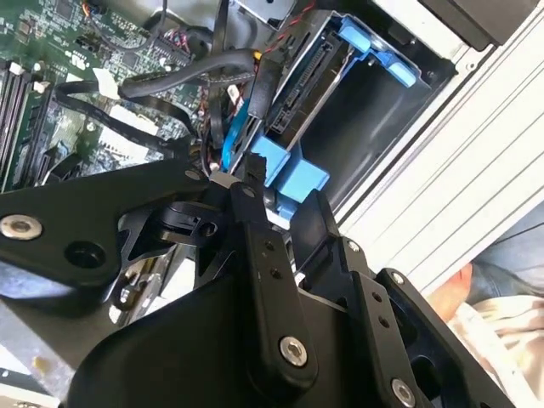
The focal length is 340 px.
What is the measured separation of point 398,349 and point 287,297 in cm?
2.9

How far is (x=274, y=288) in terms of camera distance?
0.252 ft

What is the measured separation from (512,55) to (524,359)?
0.570m

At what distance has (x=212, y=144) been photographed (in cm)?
25.7

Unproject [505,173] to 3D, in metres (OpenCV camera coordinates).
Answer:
(0.269, -0.034, 0.383)

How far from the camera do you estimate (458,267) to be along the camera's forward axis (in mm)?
459

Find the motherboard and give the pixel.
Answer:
[50,94]

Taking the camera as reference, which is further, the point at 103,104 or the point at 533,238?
the point at 533,238

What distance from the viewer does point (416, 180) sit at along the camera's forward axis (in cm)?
38.4

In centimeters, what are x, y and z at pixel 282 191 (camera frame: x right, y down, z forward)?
(0.7, -0.7, 21.2)

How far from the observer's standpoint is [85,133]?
0.326 meters

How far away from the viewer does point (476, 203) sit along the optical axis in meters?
0.404

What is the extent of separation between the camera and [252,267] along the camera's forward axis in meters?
0.080

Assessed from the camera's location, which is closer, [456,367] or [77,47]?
[456,367]

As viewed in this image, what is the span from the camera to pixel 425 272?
461 millimetres

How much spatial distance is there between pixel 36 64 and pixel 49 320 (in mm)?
312

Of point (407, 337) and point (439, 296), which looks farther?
point (439, 296)

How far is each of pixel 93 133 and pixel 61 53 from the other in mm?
73
